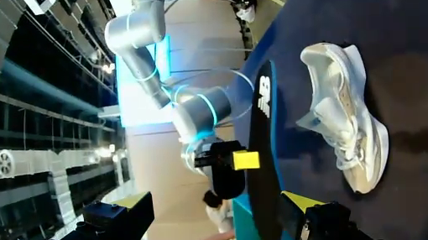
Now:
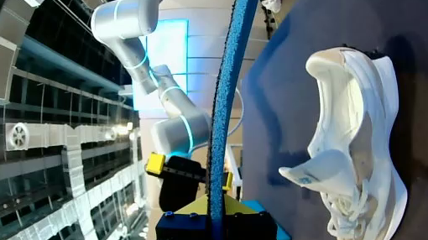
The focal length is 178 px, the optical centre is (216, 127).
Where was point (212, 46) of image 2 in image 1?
[193, 59]
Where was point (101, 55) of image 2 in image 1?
[78, 78]
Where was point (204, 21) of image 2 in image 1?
[181, 36]
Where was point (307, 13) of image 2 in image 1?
[289, 21]
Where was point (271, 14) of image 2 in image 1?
[246, 24]
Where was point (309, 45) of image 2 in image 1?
[294, 44]
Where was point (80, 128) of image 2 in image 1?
[64, 153]
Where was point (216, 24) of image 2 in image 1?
[193, 39]
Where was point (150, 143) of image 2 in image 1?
[138, 160]
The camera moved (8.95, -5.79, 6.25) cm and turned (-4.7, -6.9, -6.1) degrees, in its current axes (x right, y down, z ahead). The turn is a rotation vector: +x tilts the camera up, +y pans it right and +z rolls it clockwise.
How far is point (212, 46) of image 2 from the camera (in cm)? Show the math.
Match in image 1: (193, 59)
Lens distortion: too large to triangulate
Depth by eye ≈ 219.0 cm
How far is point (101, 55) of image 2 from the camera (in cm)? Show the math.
Match in image 1: (78, 78)
Lens distortion: too large to triangulate
Depth by eye ≈ 447.4 cm
